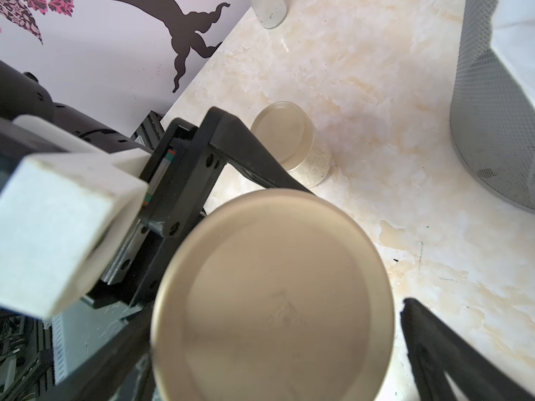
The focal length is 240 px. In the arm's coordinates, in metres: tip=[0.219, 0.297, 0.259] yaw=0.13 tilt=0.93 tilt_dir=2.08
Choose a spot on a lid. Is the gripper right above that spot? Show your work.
Lid: at (272, 298)
Going straight down, the gripper lands at: (285, 316)
Offset right in the image: about 0.000 m
Offset up in the image: about 0.006 m
Image right, in the arm's axes = (cos(yaw), sin(yaw)) = (cos(0.13), sin(0.13)) = (0.992, 0.130)
Image up, in the arm's axes = (-sin(yaw), cos(yaw)) = (-0.130, 0.992)
Move = offset right * image right + offset up * image up = 0.000 * (0.992, 0.130) + 0.006 * (-0.130, 0.992) = (-0.001, 0.006) m
Goal = tip + move = (0.219, 0.297) + (-0.001, 0.006) = (0.218, 0.303) m
Distance to move = sqrt((-0.001)^2 + 0.006^2) = 0.006 m
Lined up (within 0.02 m)? 0.006 < 0.02, so yes
